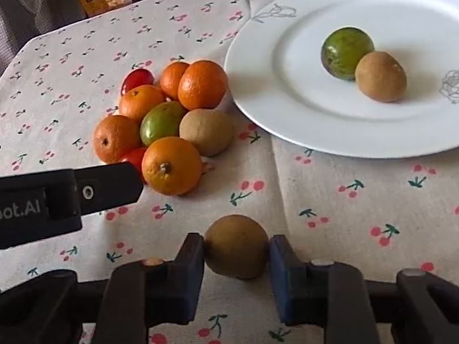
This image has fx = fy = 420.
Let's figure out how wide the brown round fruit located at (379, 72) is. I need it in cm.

~3.0cm

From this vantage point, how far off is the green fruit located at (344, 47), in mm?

~227mm

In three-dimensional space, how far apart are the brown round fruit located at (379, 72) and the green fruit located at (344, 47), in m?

~0.029m

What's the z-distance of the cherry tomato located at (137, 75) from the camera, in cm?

~29.6cm

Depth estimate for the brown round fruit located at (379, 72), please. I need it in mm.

~208mm

